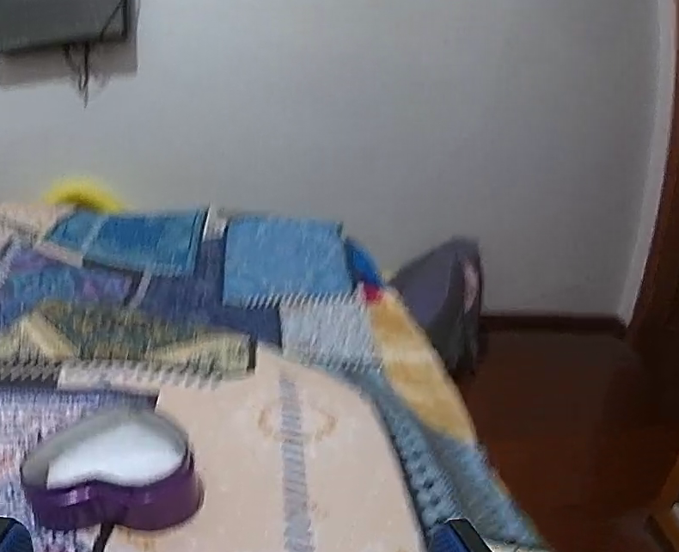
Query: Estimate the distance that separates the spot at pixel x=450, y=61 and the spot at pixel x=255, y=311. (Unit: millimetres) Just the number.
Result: 1180
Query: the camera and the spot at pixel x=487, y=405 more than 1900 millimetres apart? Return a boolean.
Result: False
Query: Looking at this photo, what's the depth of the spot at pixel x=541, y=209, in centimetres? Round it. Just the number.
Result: 179
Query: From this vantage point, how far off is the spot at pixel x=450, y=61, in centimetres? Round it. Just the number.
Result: 154
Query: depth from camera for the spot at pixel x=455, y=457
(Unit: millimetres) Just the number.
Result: 347
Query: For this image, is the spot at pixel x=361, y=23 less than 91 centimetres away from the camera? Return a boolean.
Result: False
